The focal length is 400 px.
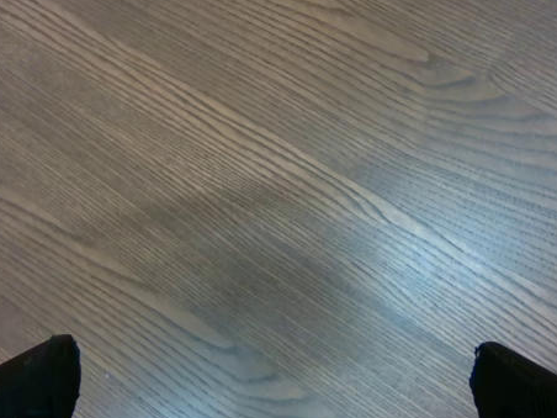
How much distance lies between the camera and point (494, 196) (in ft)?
1.01

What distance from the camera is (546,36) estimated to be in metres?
0.32

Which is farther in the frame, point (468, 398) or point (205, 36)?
point (205, 36)

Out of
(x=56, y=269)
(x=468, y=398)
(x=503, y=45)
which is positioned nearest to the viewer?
(x=468, y=398)

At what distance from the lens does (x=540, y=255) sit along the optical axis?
30.0 cm

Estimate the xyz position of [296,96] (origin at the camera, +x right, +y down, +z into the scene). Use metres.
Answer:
(0.015, -0.093, 0.336)

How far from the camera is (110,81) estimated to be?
35.8cm

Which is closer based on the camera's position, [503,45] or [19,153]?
[503,45]

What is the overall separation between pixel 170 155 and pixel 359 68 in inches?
6.86

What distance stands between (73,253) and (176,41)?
206 millimetres

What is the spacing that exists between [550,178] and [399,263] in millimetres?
132

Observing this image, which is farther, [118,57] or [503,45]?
[118,57]

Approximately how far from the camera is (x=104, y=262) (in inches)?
13.45

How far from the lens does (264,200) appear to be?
0.33m

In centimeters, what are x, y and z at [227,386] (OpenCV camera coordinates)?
(-4.1, 14.3, 31.8)

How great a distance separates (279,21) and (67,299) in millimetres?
300

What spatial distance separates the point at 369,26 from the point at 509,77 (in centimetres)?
11.9

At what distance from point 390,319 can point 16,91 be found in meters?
0.39

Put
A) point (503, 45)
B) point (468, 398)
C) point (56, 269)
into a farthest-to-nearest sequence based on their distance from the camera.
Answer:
point (56, 269), point (503, 45), point (468, 398)

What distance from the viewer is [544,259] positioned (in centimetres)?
29.9

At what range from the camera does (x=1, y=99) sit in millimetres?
370

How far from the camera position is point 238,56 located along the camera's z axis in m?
0.35

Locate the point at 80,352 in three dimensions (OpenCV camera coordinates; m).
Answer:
(-0.168, 0.121, 0.336)
